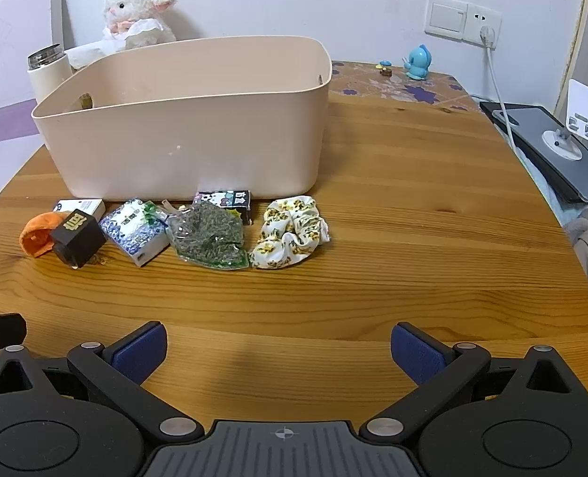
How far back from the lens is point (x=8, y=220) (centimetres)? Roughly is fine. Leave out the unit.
32
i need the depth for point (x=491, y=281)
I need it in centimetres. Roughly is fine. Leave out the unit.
27
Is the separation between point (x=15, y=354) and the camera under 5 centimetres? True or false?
False
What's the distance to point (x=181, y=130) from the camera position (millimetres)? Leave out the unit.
263
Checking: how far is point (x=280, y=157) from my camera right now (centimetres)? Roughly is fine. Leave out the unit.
29
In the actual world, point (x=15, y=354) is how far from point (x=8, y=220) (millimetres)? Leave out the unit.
377
